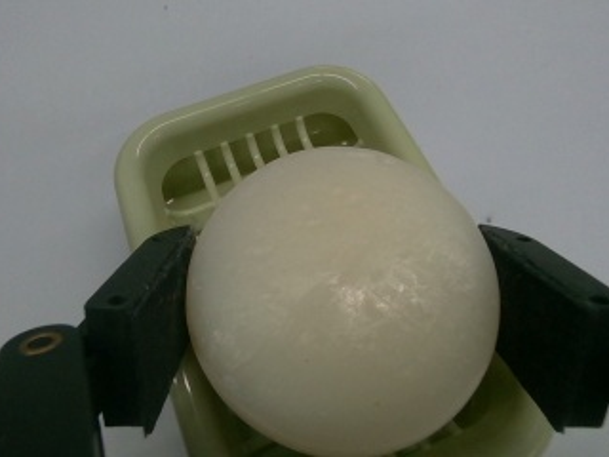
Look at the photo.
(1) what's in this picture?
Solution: A dark two-fingered gripper has its fingers on either side of a round off-white object, with a light green slotted tray below it on a plain pale surface.
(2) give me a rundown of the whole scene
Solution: A round, cream-white object that looks like a bar of soap sits between the two dark gripper fingers. Behind it is a pale green slotted dish with rounded corners, on a plain light grey-white surface.
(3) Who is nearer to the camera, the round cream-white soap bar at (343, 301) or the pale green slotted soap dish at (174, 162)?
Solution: the round cream-white soap bar
